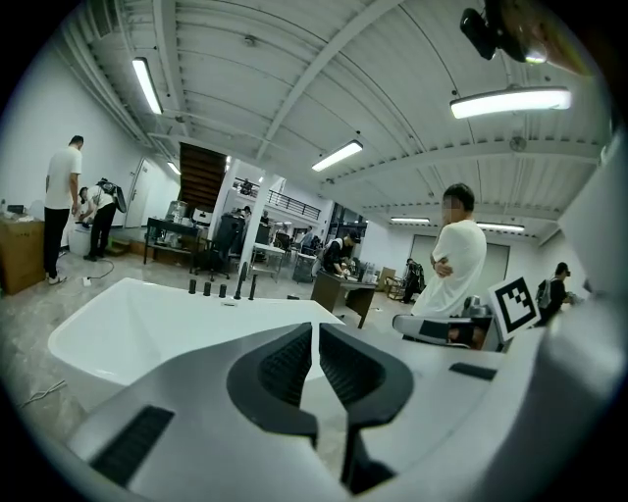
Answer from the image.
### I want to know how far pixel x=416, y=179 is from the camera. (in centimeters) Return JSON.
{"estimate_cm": 252.4}

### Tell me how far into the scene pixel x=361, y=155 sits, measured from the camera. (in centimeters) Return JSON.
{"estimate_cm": 241.1}

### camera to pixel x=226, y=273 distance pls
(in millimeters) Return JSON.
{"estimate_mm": 2856}

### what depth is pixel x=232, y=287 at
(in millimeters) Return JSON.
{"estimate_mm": 2465}

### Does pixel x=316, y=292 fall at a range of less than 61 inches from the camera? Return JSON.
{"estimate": false}

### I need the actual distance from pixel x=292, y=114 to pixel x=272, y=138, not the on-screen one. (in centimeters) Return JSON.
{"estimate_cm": 87.3}

